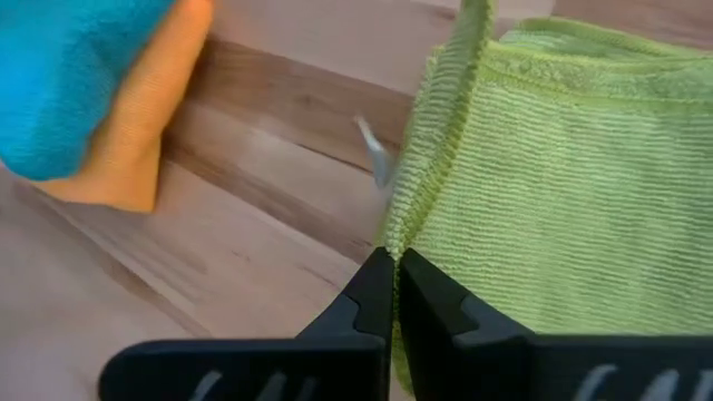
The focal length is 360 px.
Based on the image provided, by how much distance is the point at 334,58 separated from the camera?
0.196 metres

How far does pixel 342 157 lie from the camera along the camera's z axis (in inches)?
7.57

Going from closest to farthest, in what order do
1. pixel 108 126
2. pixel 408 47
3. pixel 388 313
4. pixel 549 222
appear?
pixel 388 313, pixel 549 222, pixel 408 47, pixel 108 126

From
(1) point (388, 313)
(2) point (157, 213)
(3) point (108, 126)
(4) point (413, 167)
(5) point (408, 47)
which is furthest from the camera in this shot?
(2) point (157, 213)

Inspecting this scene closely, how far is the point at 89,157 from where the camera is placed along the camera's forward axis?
0.210 meters

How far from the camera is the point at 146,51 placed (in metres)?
0.199

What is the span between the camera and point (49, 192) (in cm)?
22.2

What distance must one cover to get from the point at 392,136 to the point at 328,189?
0.045m

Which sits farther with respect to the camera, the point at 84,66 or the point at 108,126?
the point at 108,126

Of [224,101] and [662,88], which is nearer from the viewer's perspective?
[662,88]

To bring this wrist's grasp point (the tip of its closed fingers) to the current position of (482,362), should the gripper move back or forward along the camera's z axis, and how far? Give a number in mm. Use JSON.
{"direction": "back", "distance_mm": 63}

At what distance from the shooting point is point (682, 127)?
0.438ft

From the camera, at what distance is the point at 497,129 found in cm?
14.8

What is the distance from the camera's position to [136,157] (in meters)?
0.222

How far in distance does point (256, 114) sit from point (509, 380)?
0.208 meters

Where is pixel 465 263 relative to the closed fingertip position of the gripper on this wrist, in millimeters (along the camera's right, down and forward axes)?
(31, 7, 38)

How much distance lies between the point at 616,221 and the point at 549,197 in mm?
26

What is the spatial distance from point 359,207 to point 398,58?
0.078m

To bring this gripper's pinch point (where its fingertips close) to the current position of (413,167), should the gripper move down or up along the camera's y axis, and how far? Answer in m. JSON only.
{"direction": "up", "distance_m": 0.030}

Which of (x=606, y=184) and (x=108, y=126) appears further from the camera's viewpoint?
(x=108, y=126)

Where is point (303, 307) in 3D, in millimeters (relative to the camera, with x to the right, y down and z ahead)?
(-33, 59, 200)

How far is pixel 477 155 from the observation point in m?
0.149

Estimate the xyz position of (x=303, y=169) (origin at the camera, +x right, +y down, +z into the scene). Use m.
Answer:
(-0.034, -0.018, 0.202)

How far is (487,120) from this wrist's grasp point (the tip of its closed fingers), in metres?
0.077

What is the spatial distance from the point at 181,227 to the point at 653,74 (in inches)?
10.39

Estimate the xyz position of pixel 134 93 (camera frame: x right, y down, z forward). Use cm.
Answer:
(-13.1, -6.2, 20.3)

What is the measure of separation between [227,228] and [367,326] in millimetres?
185
